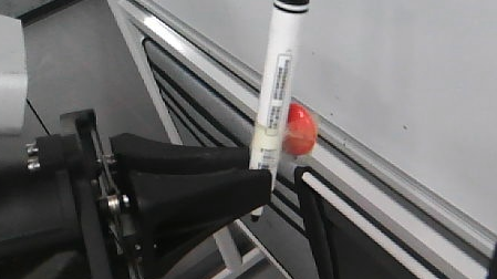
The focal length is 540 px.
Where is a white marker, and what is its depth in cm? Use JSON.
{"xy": [291, 0], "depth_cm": 21.9}
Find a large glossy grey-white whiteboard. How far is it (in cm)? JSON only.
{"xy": [470, 37], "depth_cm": 24.9}
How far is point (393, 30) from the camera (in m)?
0.29
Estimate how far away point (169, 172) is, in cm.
26.0
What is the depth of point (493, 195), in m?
0.30
